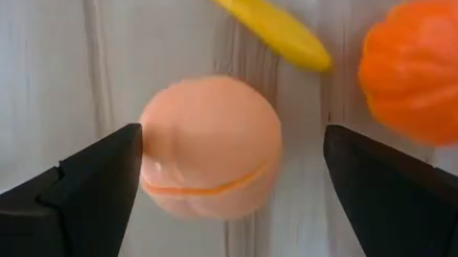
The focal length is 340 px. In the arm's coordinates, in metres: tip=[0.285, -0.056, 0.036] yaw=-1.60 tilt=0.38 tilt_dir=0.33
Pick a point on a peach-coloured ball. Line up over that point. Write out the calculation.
Peach-coloured ball: pixel (208, 119)
Going straight down, the gripper lands at: (236, 135)
Error right in the image ≈ -0.010 m
Error up in the image ≈ 0.005 m
Image right, in the arm's axes = (cos(yaw), sin(yaw)) = (cos(-1.60), sin(-1.60)) = (-0.029, -1.000)
Image up, in the arm's axes = (-sin(yaw), cos(yaw)) = (1.000, -0.029)
Move = error right * image right + error up * image up = -0.010 * (-0.029, -1.000) + 0.005 * (1.000, -0.029) = (0.005, 0.010) m
Goal = tip + move = (0.285, -0.056) + (0.005, 0.010) = (0.290, -0.046) m
Distance to move = sqrt(0.005^2 + 0.010^2) = 0.011 m
Lined up before moving (within 0.02 m)? 0.011 < 0.02, so yes
